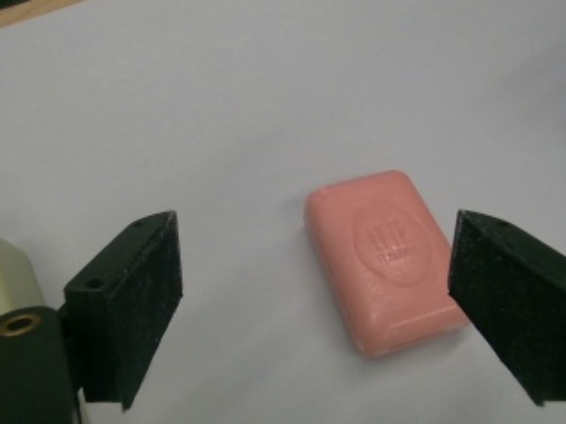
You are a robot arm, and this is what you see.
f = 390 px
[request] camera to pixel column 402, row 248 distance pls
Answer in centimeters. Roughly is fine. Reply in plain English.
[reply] From the viewpoint of this photo, pixel column 402, row 248 is 16 centimeters away.
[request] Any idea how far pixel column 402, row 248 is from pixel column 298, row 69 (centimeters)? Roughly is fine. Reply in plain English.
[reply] The Euclidean distance from pixel column 402, row 248 to pixel column 298, row 69 measures 16 centimeters.
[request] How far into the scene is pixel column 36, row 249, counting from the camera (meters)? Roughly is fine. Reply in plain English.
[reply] The depth of pixel column 36, row 249 is 0.19 meters.
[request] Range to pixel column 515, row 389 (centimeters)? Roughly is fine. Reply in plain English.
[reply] From the viewpoint of this photo, pixel column 515, row 389 is 16 centimeters away.
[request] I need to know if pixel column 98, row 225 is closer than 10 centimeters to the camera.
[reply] No.
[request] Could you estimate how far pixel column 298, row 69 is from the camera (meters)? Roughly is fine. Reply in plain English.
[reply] The z-distance from the camera to pixel column 298, row 69 is 0.27 meters.
